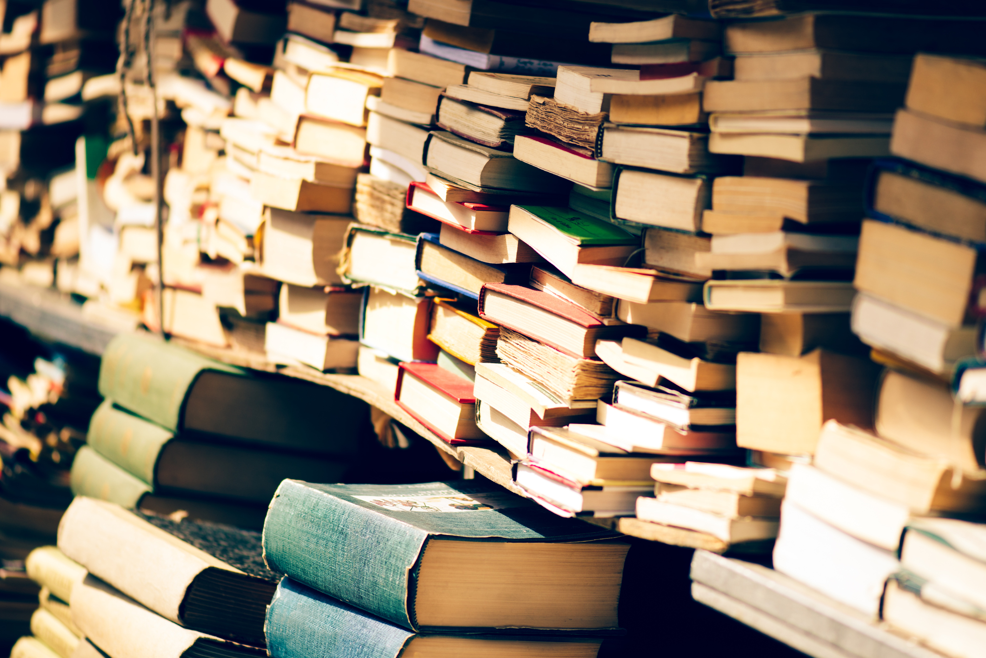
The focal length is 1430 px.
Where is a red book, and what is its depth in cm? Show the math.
Pixel: (548, 319)
Opposite edges: (479, 297), (641, 336)
Span in pixels = √((641 − 479)² + (336 − 297)²) = 167 px
Actual span ≈ 16.6 cm
Distance from the camera = focal length × actual span / span in pixels = 1430 × 16.6 / 167 = 142.1 cm
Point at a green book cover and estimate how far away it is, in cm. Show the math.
Pixel: (581, 226)
Opposite edges: (518, 206), (636, 242)
Span in pixels = √((636 − 518)² + (242 − 206)²) = 123 px
Actual span ≈ 12.2 cm
Distance from the camera = focal length × actual span / span in pixels = 1430 × 12.2 / 123 = 141.8 cm
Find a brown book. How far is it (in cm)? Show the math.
Pixel: (802, 94)
Opposite edges: (704, 94), (903, 96)
Span in pixels = √((903 − 704)² + (96 − 94)²) = 199 px
Actual span ≈ 16.7 cm
Distance from the camera = focal length × actual span / span in pixels = 1430 × 16.7 / 199 = 120.0 cm
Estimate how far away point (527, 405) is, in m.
1.43
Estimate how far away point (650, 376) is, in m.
1.32
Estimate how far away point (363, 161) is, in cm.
180.8
